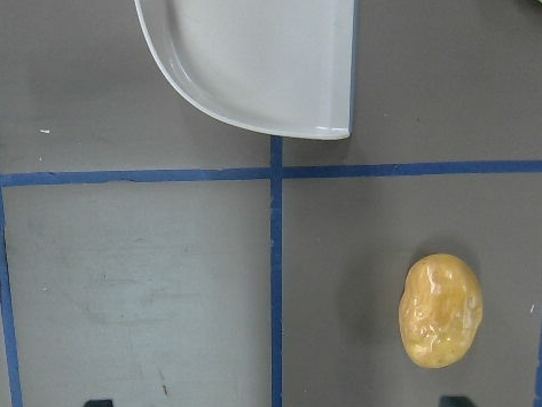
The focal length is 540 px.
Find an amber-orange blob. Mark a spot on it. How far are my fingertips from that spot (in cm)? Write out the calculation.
Where the fingertips would meet: at (275, 401), depth ≈ 15.9 cm
Amber-orange blob: at (442, 310), depth ≈ 42.2 cm
Ahead = object depth - fingertip depth = 42.2 - 15.9 = 26.3 cm
Right of the fingertips ≈ 15.1 cm
Down from the fingertips ≈ -0.8 cm
Distance = √(ahead² + right² + down²) = √(26.3² + 15.1² + (-0.8)²) = 30.3 cm
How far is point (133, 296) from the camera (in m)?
0.472
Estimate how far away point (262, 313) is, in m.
0.474
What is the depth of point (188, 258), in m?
0.465
